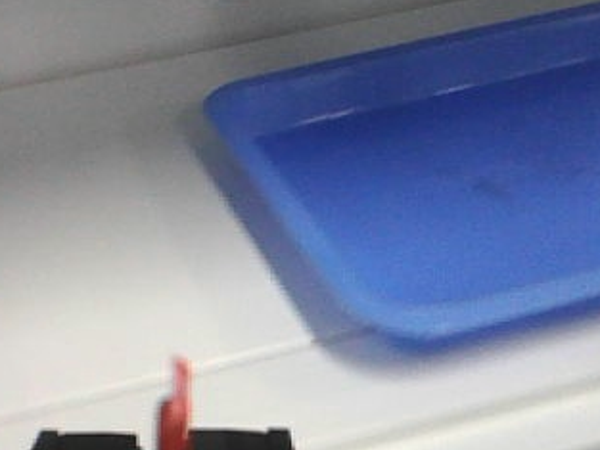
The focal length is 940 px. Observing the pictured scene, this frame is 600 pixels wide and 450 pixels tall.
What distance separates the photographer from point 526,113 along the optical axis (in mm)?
577

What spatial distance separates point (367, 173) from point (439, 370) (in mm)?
162

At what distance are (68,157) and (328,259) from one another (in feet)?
0.756

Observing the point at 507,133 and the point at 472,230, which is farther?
the point at 507,133

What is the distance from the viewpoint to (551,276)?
44.1 centimetres

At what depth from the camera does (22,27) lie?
0.662 m

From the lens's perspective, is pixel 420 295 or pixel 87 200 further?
pixel 87 200

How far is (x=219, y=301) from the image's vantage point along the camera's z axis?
43.4 cm

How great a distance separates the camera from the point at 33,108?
63.3 cm

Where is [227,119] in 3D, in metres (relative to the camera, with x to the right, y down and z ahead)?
(-0.040, -0.059, 0.526)

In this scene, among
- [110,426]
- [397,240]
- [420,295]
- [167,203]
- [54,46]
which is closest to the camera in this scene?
[110,426]

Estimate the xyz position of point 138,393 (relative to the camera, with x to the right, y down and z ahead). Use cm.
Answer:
(-6.6, 7.0, 38.2)

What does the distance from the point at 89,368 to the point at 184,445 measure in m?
0.305

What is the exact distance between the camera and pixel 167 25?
27.64 inches

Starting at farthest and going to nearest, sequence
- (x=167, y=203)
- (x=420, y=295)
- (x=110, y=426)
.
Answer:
(x=167, y=203), (x=420, y=295), (x=110, y=426)

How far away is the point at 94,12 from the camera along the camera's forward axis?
677 mm

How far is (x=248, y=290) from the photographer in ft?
1.447

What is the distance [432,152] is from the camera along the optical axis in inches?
21.32

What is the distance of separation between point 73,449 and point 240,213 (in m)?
0.393

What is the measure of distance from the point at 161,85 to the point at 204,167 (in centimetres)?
13.0

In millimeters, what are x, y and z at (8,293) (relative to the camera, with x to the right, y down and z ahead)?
(-141, 33, 445)

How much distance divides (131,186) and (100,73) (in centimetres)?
18.1

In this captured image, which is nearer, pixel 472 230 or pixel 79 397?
pixel 79 397
